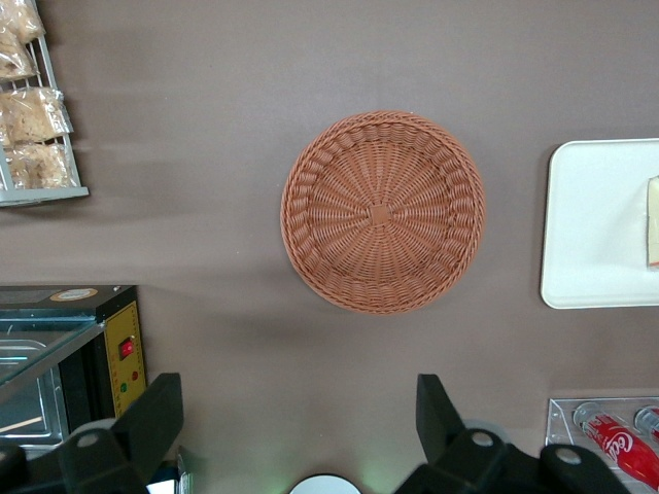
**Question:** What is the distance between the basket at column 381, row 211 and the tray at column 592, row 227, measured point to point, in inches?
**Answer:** Approx. 13.4in

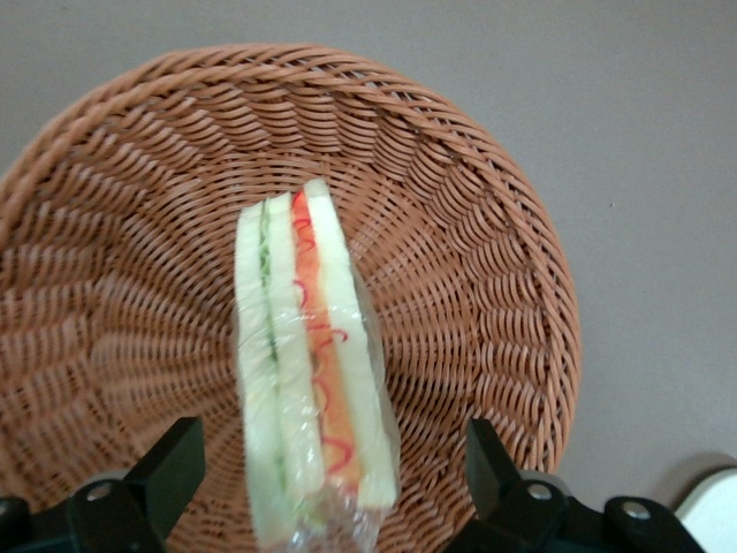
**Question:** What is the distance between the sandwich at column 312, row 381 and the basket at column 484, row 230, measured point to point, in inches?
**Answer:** Approx. 4.7in

